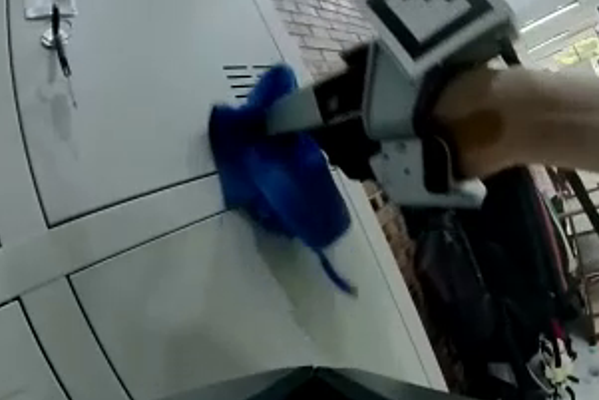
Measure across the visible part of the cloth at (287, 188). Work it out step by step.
True span: about 8.6 cm
Opposite edges: (234, 210), (332, 171)
Span in pixels = sqrt((332 - 234)^2 + (210 - 171)^2) = 105 px
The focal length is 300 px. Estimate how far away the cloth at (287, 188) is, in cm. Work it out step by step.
Depth = focal length * true span / span in pixels = 300 * 8.6 / 105 = 24.6 cm
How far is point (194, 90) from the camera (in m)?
0.239
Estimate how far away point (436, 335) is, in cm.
102.7
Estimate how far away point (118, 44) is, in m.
0.200
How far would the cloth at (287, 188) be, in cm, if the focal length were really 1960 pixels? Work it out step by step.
Depth = focal length * true span / span in pixels = 1960 * 8.6 / 105 = 160.5 cm
